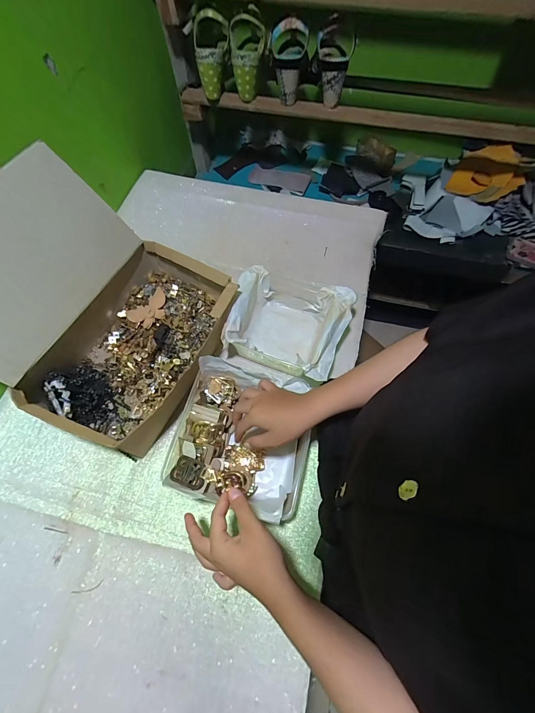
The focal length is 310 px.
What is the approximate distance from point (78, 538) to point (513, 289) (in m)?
0.604

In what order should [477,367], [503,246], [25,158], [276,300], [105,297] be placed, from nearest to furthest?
[477,367]
[25,158]
[105,297]
[276,300]
[503,246]

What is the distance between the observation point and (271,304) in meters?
0.628

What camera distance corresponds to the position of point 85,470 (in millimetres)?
504

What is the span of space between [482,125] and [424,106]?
145 mm

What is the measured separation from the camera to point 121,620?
42.5cm

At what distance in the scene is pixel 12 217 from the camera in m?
0.447

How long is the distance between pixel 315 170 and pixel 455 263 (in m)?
0.500

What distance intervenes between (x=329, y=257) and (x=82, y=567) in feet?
2.332

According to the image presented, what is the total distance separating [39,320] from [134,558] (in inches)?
14.95

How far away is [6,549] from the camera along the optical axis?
1.497 ft

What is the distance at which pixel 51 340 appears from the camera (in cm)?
48.0

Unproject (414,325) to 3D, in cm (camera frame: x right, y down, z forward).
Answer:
(66.0, -13.8, 141.2)

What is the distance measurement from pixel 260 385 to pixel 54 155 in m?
0.449

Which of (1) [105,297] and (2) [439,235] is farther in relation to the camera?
(2) [439,235]

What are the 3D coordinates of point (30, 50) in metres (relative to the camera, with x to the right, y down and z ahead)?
(-0.371, -0.479, 0.491)

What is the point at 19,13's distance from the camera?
455 millimetres

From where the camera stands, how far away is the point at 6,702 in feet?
1.281

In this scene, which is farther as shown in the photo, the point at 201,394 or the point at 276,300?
the point at 276,300

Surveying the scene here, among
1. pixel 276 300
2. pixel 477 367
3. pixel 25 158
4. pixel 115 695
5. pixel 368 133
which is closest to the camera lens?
pixel 477 367

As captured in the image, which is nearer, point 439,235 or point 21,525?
point 21,525

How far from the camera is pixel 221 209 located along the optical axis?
0.732 metres

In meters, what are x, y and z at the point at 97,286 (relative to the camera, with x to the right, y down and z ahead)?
(-0.283, -0.116, 0.523)
